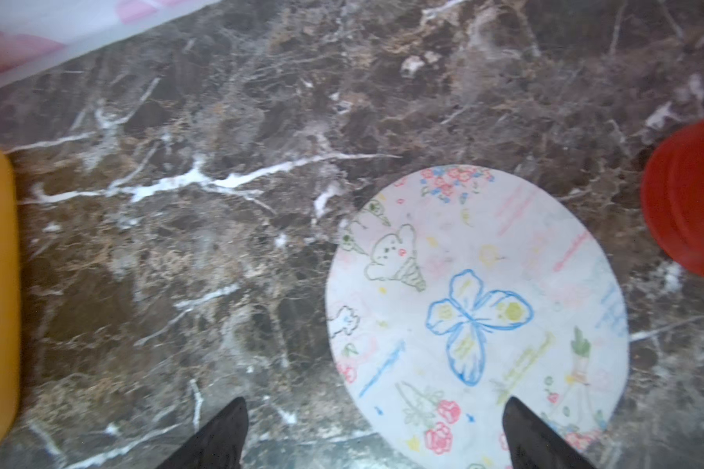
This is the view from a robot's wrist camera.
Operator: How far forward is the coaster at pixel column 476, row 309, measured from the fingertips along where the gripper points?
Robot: 65 millimeters
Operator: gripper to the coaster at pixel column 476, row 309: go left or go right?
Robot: right
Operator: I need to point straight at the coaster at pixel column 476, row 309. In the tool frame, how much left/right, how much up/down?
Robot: 59 millimeters right, then 24 millimeters down
